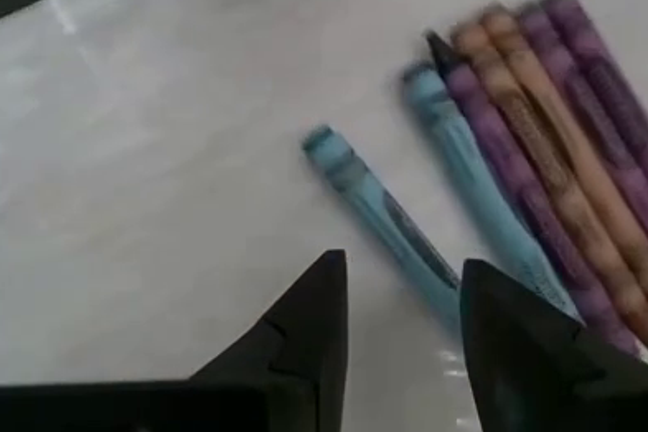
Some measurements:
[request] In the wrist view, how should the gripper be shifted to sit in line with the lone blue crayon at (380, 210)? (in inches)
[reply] The move is 0.2 inches to the left and 0.3 inches up.
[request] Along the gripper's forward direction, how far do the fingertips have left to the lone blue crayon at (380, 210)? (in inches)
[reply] Something like 0.8 inches.
